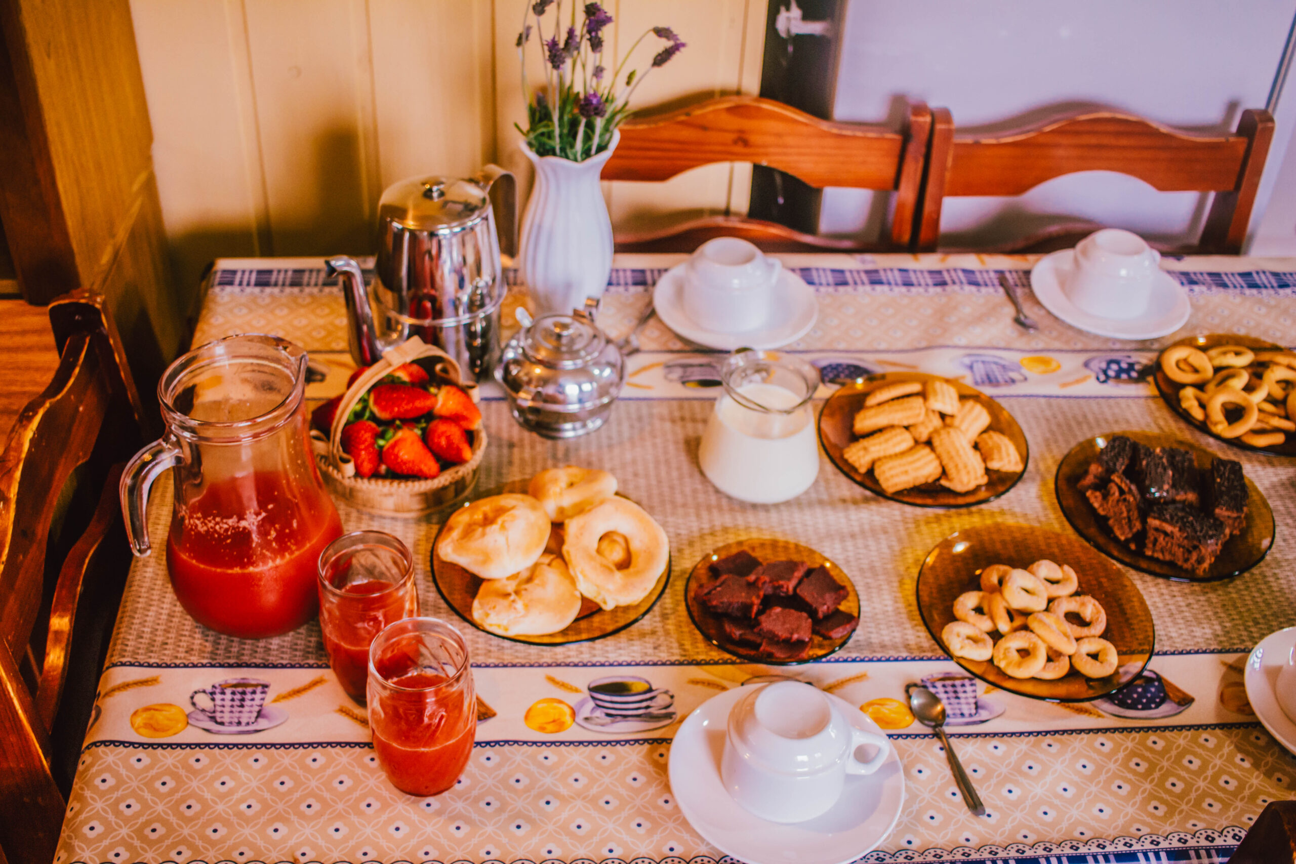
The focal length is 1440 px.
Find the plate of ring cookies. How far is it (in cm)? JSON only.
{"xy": [1035, 612], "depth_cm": 115.9}
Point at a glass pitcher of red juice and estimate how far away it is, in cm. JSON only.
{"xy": [237, 487], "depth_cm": 103.3}
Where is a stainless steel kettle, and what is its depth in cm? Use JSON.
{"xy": [436, 269], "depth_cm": 129.2}
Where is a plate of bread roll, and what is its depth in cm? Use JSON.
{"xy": [551, 559], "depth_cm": 116.8}
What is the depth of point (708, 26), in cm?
161.8
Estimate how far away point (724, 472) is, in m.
1.267
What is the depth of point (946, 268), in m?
1.605
